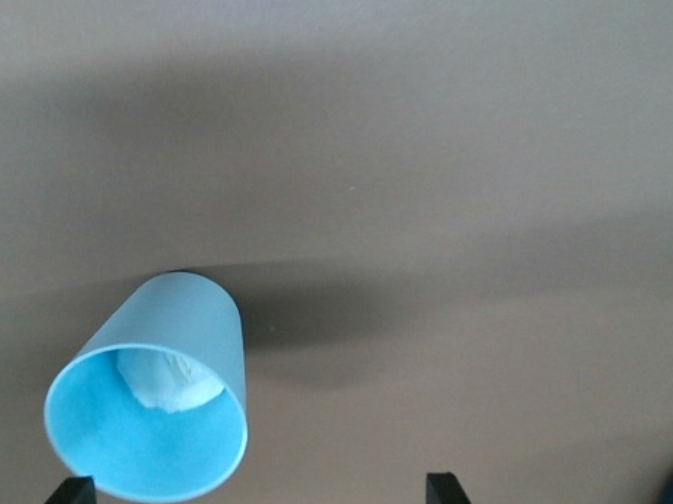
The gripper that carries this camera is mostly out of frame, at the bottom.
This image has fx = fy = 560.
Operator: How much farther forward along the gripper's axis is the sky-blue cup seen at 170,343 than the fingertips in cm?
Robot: 3.7
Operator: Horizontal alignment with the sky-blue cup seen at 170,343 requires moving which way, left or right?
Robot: left
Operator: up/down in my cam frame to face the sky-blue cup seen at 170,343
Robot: up
